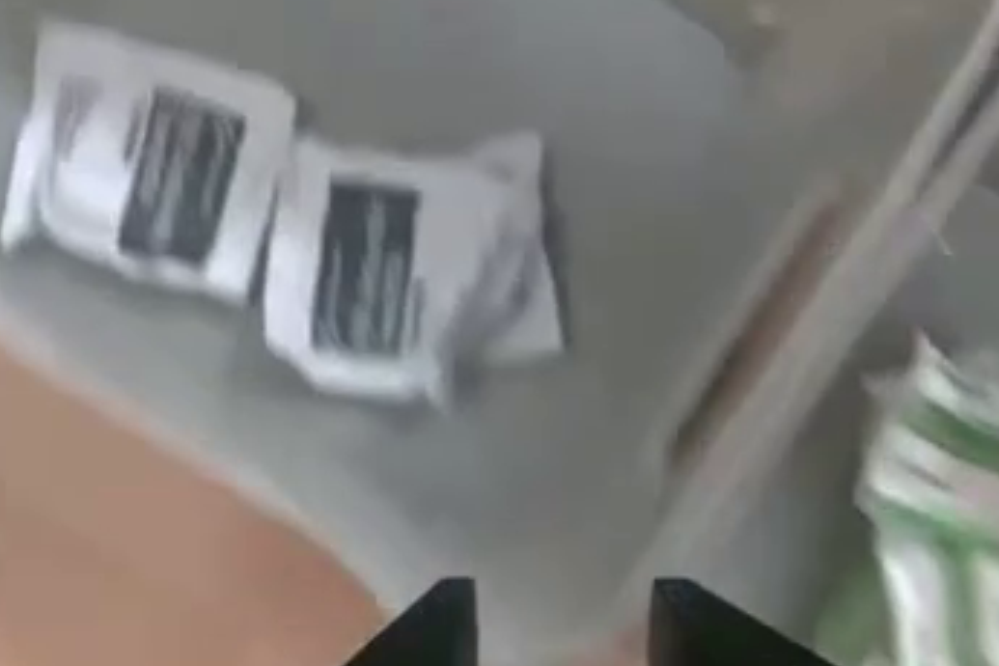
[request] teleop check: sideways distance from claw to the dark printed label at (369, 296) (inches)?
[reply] Approximately 1.4 in left.
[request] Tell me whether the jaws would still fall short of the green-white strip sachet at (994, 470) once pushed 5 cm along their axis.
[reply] Yes.
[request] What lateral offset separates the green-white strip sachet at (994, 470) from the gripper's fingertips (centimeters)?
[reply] I'd say 9.2 cm right.
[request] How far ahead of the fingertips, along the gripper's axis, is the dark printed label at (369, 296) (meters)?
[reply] Estimated 0.105 m.
